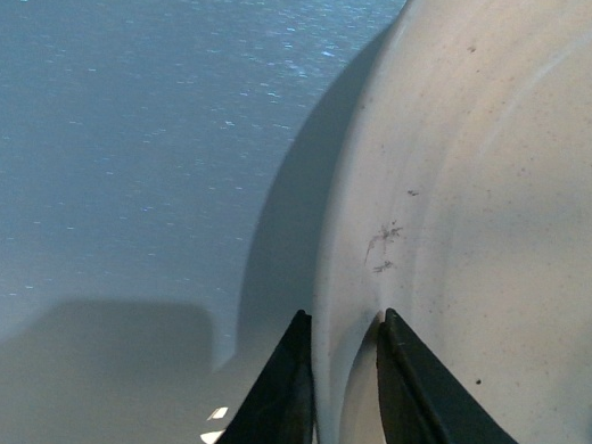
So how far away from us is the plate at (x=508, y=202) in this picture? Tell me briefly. I'd say 10.6 centimetres.
